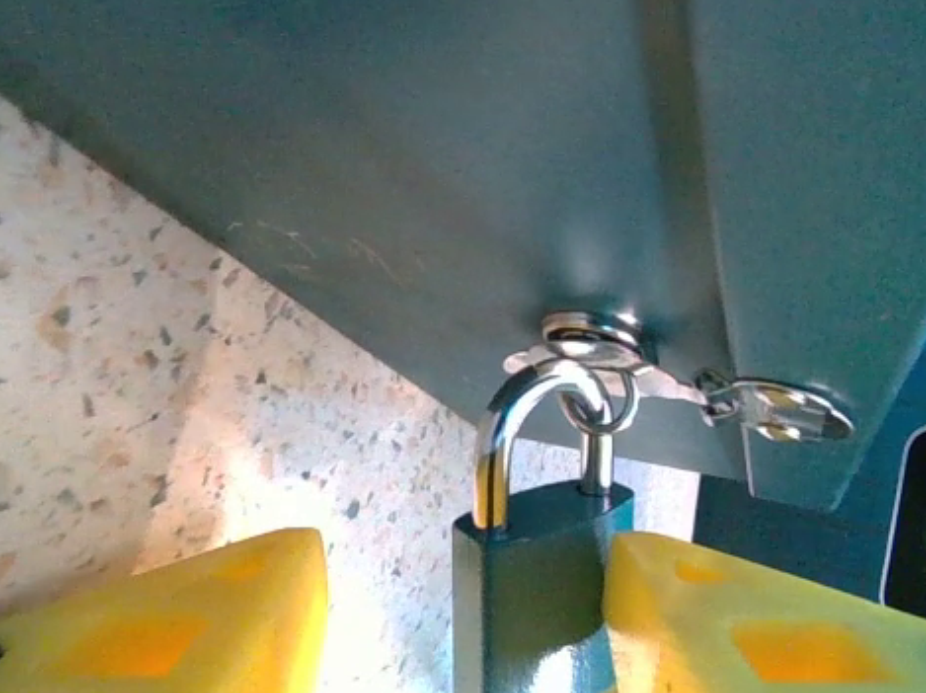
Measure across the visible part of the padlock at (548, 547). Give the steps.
Physical size ~ 1.9 cm
Opposite edges: (453, 547), (607, 547)
Size in pixels = 607 - 453 = 154 px
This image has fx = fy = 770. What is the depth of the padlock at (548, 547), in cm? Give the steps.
Distance from the camera = focal length * physical size / size in pixels = 770 * 1.9 / 154 = 9.5 cm
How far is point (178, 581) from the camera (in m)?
0.075
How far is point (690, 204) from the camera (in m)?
0.052
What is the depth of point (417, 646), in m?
0.157
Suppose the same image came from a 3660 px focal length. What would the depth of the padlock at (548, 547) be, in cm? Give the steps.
Distance from the camera = focal length * physical size / size in pixels = 3660 * 1.9 / 154 = 45.2 cm
